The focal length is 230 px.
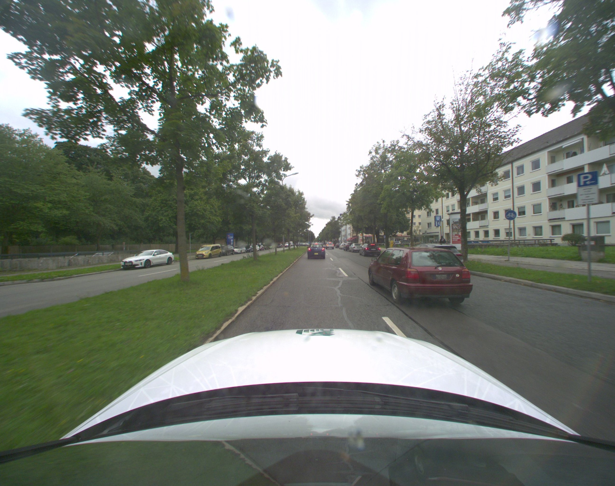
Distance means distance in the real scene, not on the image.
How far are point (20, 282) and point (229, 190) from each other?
11926mm

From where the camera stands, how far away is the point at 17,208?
23468mm

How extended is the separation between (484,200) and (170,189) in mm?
50797

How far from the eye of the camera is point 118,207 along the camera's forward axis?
30602mm

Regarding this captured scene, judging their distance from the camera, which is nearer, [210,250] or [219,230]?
[210,250]

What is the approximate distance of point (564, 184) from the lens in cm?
2715

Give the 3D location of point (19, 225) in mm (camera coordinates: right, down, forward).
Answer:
(-27099, -1441, 21313)

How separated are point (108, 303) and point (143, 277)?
296 inches

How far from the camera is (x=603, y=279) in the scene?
7.22m

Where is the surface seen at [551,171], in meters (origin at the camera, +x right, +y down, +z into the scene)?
(29.99, -8.66, 28.84)

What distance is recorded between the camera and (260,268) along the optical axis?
11.9 meters

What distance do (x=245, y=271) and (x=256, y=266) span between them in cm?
211

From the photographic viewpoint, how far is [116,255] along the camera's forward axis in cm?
2216

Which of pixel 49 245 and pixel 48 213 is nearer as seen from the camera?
pixel 48 213

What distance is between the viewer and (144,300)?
217 inches

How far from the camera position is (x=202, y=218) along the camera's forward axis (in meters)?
37.1

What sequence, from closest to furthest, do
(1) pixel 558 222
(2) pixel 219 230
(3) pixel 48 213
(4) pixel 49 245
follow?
(3) pixel 48 213 < (1) pixel 558 222 < (4) pixel 49 245 < (2) pixel 219 230

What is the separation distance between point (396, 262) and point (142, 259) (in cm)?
1979

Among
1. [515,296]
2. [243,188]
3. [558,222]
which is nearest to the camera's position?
[515,296]

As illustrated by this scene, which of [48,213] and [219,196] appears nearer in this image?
[219,196]

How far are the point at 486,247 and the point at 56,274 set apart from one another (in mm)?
33077

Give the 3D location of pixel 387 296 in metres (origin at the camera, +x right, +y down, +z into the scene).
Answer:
(2.09, 1.49, 6.31)

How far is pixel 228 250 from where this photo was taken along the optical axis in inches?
1410
